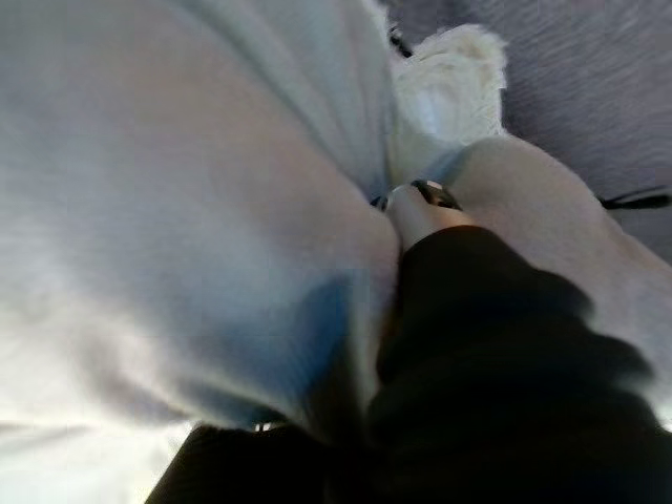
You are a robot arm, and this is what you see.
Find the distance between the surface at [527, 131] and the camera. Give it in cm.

About 55.2 centimetres

